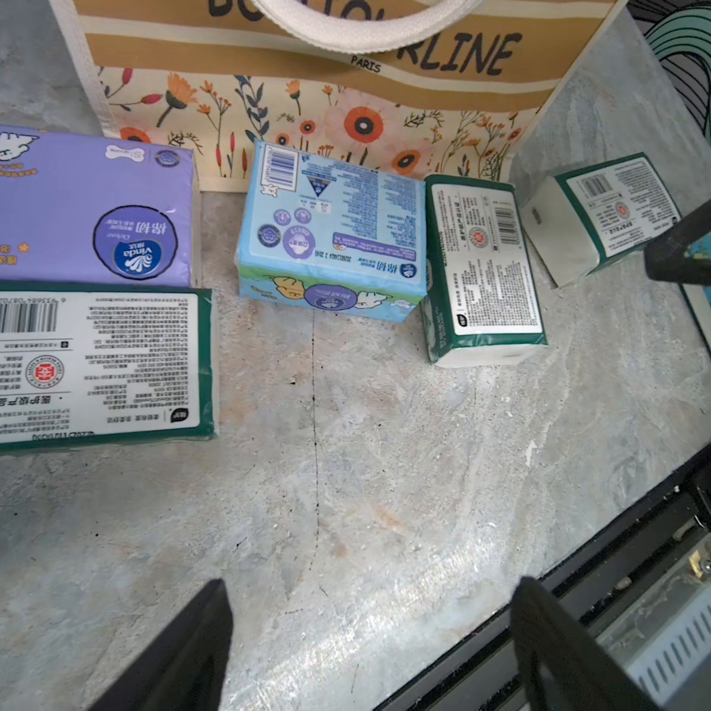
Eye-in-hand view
[request] Looking at this image, which object is farther from the gripper's fingertips: the canvas bag at (195, 75) or the green pack at (53, 366)?
[reply] the canvas bag
[request] which is further from the gripper's fingertips, the purple pack at (45, 205) or the light blue pack at (333, 228)? give the object's name.
[reply] the purple pack
